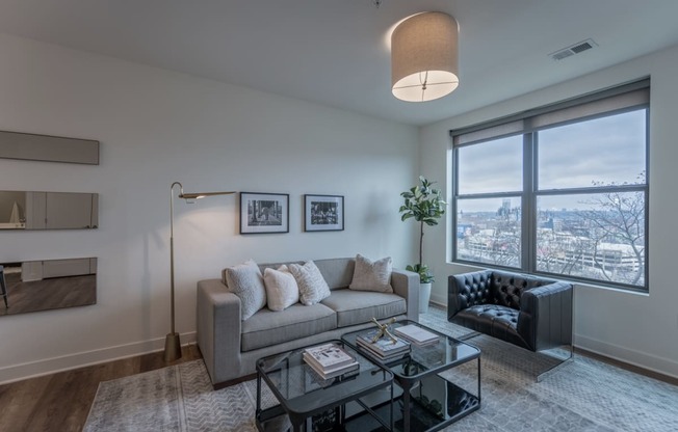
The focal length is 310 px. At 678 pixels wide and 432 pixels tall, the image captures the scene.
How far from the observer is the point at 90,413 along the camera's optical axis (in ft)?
6.92

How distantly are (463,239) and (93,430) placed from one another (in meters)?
4.45

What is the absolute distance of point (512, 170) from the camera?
4008mm

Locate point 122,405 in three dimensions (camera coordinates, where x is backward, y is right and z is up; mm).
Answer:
(-2201, -1555, -1361)

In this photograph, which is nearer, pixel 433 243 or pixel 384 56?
pixel 384 56

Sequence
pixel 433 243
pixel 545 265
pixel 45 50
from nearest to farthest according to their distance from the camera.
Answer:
pixel 45 50, pixel 545 265, pixel 433 243

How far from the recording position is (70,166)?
107 inches

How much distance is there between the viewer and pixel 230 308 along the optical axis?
2.45 meters

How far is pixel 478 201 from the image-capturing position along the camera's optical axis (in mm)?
4426

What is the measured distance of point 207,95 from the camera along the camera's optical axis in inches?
130

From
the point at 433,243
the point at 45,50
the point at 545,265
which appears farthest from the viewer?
the point at 433,243

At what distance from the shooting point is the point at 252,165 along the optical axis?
3.56 metres

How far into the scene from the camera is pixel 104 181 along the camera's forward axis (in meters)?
2.84

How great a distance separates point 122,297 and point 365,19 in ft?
10.6

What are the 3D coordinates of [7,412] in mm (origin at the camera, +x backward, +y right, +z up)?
(-2117, -2285, -1360)

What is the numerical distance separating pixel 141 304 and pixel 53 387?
82 centimetres

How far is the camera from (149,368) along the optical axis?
273 centimetres

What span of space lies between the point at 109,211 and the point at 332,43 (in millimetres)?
2539

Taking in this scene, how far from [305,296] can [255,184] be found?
1429 mm

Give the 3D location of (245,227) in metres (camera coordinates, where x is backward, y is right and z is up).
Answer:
(-3.50, -1.06, -0.14)

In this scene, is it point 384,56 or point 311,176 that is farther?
point 311,176

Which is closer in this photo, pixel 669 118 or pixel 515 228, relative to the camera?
pixel 669 118

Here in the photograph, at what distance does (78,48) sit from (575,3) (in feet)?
13.1
